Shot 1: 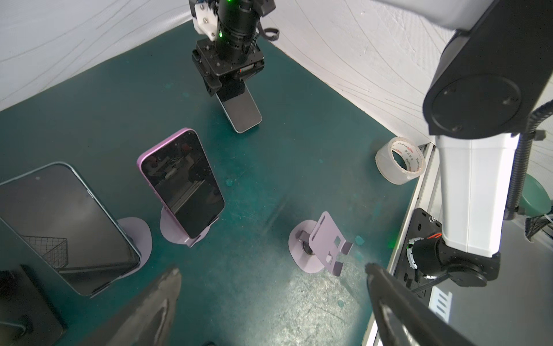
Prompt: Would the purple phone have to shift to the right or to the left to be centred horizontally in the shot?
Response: Right

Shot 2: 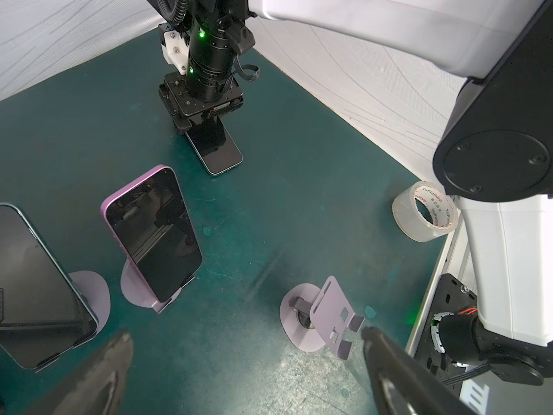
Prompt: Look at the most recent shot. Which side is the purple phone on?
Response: Left

